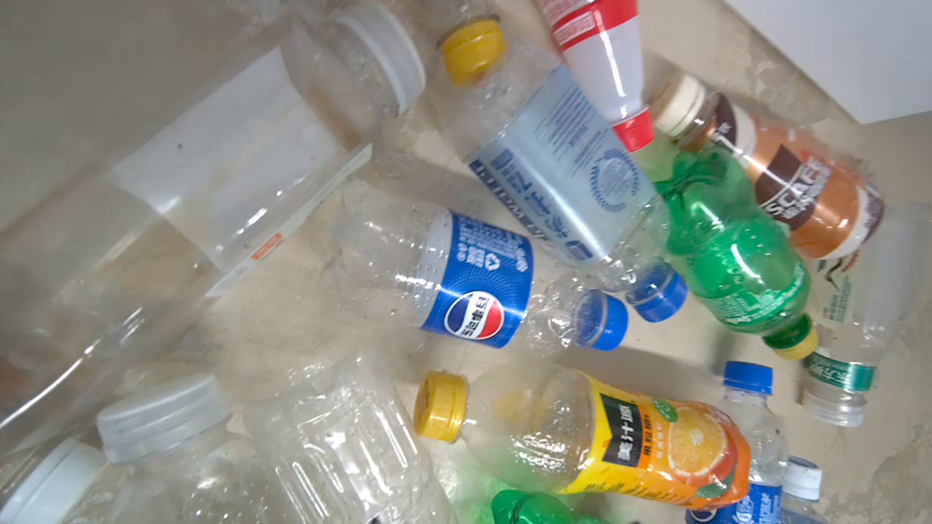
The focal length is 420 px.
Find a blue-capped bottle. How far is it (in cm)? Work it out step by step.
Location: (426, 268)
Opposite edges: (459, 338), (492, 225)
Apparent size = sqrt((492 - 459)^2 + (338 - 225)^2) = 118 px
Real size: about 5.1 cm
Distance from the camera = focal length * real size / apparent size = 420 * 5.1 / 118 = 18.2 cm
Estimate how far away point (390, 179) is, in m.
0.222
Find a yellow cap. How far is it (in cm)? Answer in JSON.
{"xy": [443, 391], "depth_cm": 20.1}
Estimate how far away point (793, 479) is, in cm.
31.0
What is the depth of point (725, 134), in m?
0.257
